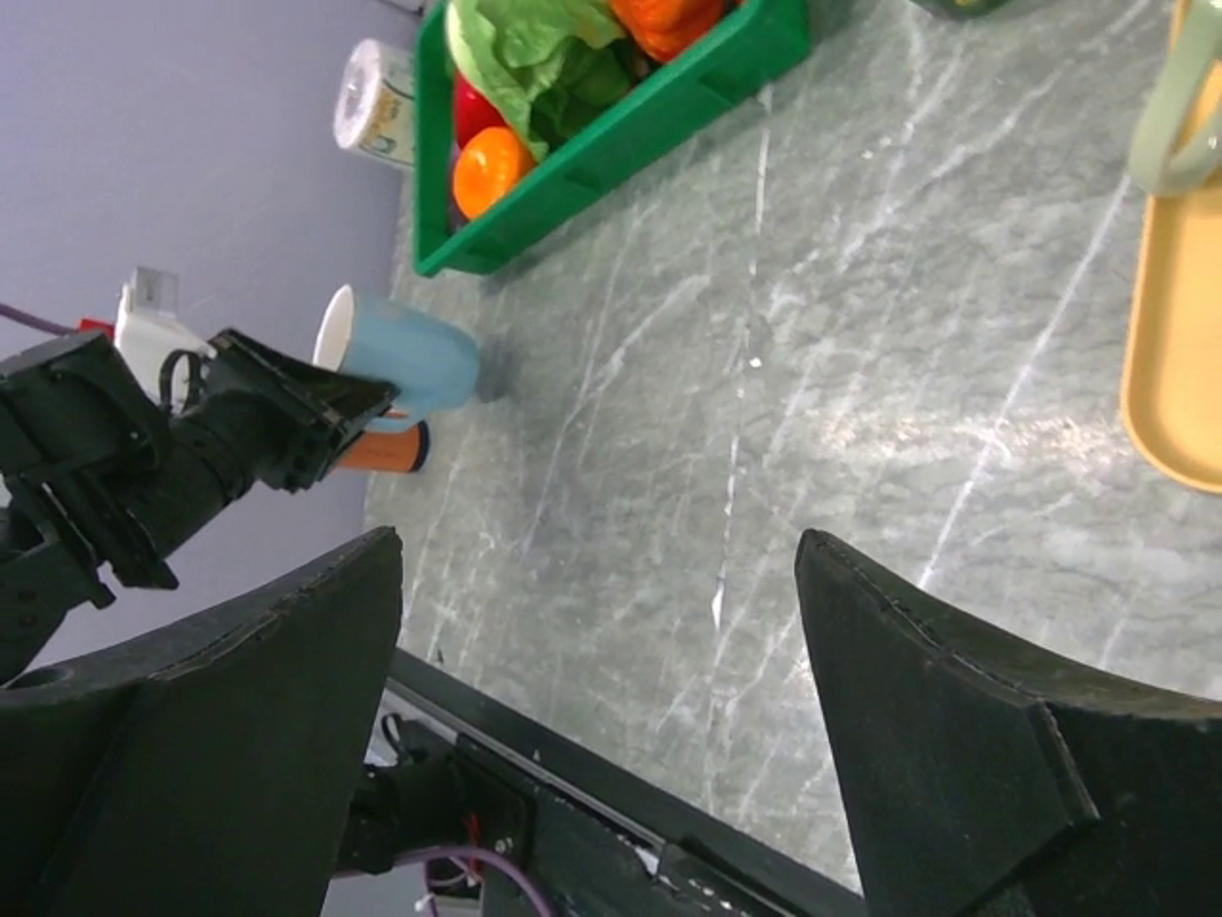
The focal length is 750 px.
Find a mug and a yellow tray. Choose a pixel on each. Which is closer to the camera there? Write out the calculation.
Mug: at (375, 339), depth ~ 54.1 cm
Yellow tray: at (1173, 362), depth ~ 27.4 cm
Comparison: 27.4 < 54.1
Closer: yellow tray
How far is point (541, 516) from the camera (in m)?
0.563
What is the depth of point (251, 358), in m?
0.459
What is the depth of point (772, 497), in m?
0.407
